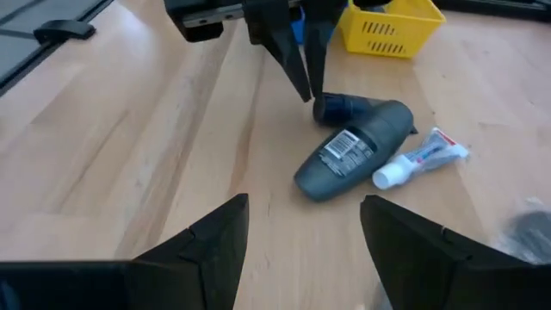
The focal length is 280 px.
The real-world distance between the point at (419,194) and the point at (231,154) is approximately 15.5 centimetres.
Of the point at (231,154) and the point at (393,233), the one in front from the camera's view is the point at (393,233).
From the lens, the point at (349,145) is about 20.5 centimetres away.
